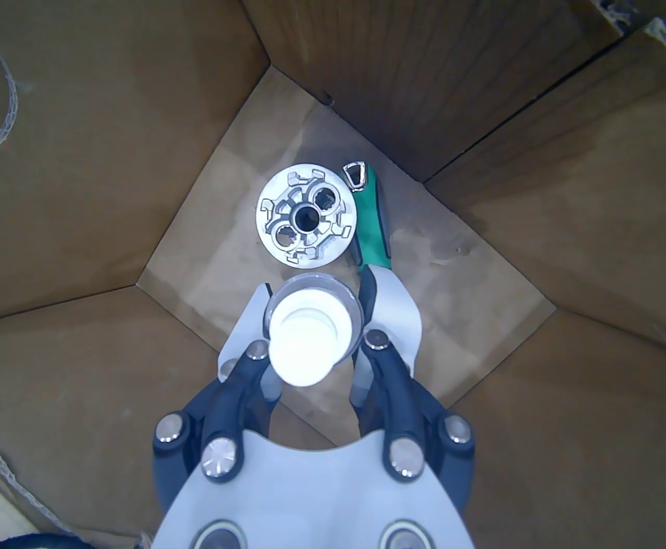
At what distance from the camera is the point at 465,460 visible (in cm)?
6.1

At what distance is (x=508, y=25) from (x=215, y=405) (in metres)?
0.124

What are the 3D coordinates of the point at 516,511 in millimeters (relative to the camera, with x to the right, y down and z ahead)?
(103, 128, 124)

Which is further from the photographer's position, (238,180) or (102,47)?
(238,180)

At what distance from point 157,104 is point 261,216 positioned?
3.24 inches

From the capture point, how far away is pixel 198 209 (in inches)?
8.24

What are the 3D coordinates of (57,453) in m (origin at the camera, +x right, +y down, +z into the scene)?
(-0.124, 0.082, 0.104)

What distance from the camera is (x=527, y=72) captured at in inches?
2.38

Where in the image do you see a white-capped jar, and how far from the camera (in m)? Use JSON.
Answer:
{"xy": [306, 341], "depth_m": 0.076}

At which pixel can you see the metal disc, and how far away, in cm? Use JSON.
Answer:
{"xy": [306, 218], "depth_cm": 15.3}

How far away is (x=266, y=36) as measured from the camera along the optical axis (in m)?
0.147

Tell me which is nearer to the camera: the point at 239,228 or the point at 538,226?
the point at 538,226

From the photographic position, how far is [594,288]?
0.124 metres

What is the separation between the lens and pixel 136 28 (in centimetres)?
9.5

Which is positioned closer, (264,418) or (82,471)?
(264,418)

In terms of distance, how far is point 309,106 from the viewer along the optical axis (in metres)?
0.187

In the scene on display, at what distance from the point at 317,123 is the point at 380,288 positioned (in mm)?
151

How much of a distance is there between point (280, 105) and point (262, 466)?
220 millimetres

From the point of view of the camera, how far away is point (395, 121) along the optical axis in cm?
13.3
